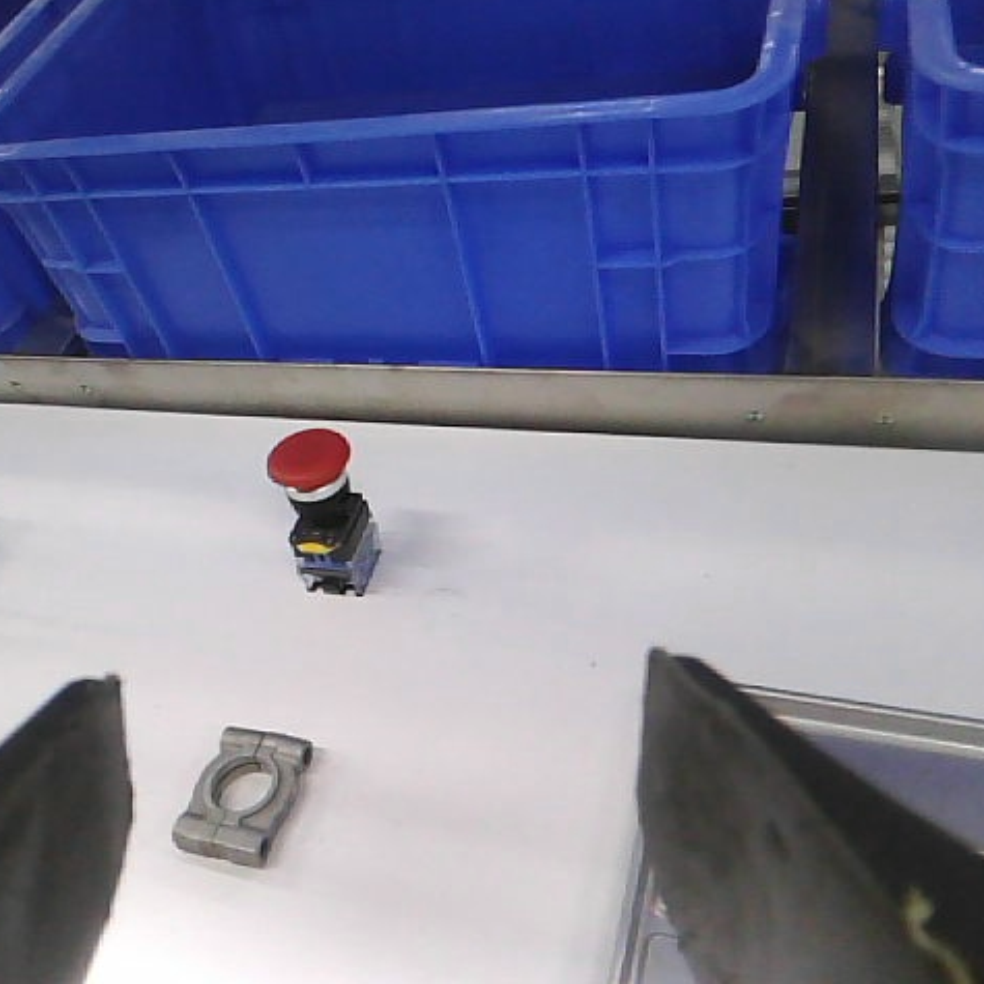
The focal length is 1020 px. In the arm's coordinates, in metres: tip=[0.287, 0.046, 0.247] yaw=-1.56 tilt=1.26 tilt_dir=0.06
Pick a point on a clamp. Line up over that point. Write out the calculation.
Clamp: at (245, 796)
Going straight down, the gripper lands: below the image
Error right in the image: about -0.096 m
Error up in the image: about 0.164 m
Image right, in the arm's axes = (cos(yaw), sin(yaw)) = (cos(-1.56), sin(-1.56)) = (0.011, -1.000)
Image up, in the arm's axes = (-sin(yaw), cos(yaw)) = (1.000, 0.011)
Move = error right * image right + error up * image up = -0.096 * (0.011, -1.000) + 0.164 * (1.000, 0.011) = (0.163, 0.098) m
New position = tip + move = (0.287, 0.046) + (0.163, 0.098) = (0.450, 0.144) m
Distance to move = sqrt(0.163^2 + 0.098^2) = 0.190 m
Lined up already (within 0.02 m)? 0.190 >= 0.02, so no
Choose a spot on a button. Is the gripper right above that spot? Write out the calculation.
Button: at (317, 510)
Going straight down, the gripper lands: below the image
Error right in the image: about -0.060 m
Error up in the image: about 0.273 m
Image right, in the arm's axes = (cos(yaw), sin(yaw)) = (cos(-1.56), sin(-1.56)) = (0.011, -1.000)
Image up, in the arm's axes = (-sin(yaw), cos(yaw)) = (1.000, 0.011)
Move = error right * image right + error up * image up = -0.060 * (0.011, -1.000) + 0.273 * (1.000, 0.011) = (0.272, 0.063) m
New position = tip + move = (0.287, 0.046) + (0.272, 0.063) = (0.559, 0.109) m
Distance to move = sqrt(0.272^2 + 0.063^2) = 0.279 m
Lined up (within 0.02 m)? 0.279 >= 0.02, so no
